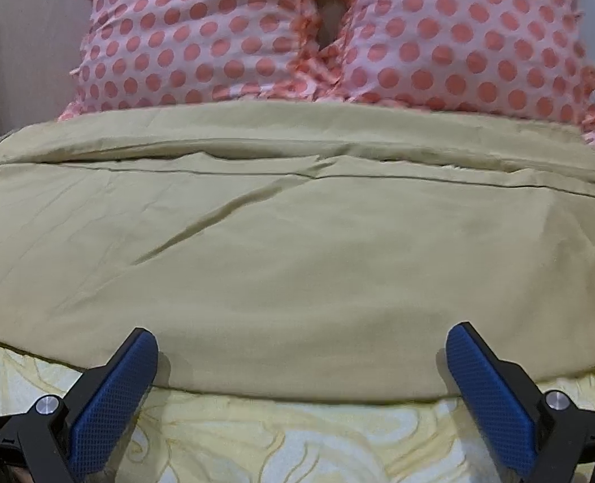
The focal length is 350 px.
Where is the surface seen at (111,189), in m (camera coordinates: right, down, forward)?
(-0.149, -0.040, 0.247)

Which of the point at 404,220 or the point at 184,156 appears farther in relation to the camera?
the point at 184,156

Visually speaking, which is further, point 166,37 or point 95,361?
point 166,37

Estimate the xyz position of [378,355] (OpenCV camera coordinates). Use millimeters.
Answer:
(31, 44, 126)

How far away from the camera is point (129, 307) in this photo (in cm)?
14.6

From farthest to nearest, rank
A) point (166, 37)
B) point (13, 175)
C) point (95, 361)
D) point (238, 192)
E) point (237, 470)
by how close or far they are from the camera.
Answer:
point (166, 37)
point (13, 175)
point (238, 192)
point (95, 361)
point (237, 470)

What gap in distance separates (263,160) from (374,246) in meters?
0.14

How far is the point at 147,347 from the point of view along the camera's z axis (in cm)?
10.8

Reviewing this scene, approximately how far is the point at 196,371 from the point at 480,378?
3.90 inches

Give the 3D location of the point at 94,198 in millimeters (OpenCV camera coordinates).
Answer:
(-159, -32, 237)

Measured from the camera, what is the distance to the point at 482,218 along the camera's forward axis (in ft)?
0.65

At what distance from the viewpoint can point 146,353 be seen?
4.22 inches

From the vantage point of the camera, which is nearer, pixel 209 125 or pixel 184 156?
pixel 184 156

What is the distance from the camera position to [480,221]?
19.6 cm

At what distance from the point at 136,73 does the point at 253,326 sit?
0.51 m

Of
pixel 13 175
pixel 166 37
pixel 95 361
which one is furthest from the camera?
pixel 166 37

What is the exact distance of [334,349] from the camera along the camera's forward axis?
0.13 m

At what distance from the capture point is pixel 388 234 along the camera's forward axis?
0.19 m

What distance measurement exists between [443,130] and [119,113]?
1.286ft

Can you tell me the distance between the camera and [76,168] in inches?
11.47

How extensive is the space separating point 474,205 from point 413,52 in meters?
0.28

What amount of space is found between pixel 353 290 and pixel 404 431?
0.228ft

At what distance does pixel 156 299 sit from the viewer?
0.494 feet
